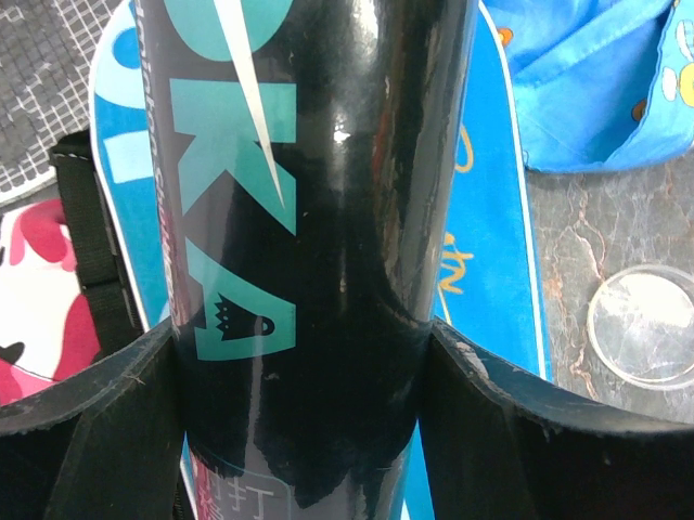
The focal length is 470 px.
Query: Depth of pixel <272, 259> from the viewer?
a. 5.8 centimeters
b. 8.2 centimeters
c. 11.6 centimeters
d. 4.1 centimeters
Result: b.
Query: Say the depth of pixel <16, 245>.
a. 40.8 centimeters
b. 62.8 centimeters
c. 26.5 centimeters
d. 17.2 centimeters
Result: c.
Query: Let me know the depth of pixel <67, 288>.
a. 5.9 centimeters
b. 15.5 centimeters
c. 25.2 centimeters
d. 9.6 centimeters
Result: c.
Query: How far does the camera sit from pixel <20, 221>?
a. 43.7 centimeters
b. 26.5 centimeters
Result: b.
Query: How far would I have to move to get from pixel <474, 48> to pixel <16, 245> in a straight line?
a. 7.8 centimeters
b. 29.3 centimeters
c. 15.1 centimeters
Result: b.
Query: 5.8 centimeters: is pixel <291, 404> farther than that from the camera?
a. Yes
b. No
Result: a.
